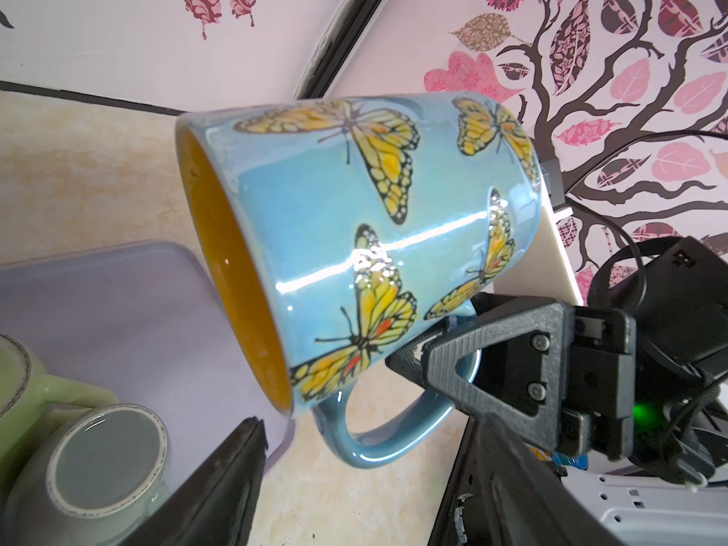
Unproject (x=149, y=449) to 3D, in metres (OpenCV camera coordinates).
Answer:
(-0.127, 0.098, 0.187)

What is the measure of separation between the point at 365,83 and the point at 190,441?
0.700 meters

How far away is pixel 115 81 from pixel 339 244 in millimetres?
593

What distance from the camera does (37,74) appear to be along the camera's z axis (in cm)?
39.2

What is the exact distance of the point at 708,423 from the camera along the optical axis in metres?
0.202

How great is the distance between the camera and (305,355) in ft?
0.238

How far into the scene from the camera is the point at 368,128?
85mm

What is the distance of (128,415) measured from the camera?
189mm

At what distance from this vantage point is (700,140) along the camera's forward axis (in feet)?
1.438

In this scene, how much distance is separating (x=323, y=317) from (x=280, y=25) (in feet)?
2.255

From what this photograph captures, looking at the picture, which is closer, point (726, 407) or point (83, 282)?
point (726, 407)

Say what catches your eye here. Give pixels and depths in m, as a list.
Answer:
- blue mug [376, 237]: 0.078 m
- grey mug [106, 454]: 0.175 m

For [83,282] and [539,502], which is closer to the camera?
[539,502]

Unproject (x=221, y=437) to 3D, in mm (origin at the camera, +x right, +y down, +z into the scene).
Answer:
(-138, 150, 305)

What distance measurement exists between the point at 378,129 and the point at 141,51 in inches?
22.39

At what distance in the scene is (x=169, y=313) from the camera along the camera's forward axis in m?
0.335

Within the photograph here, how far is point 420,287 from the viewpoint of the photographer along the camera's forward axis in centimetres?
9.0

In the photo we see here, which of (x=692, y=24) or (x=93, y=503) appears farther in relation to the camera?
(x=692, y=24)
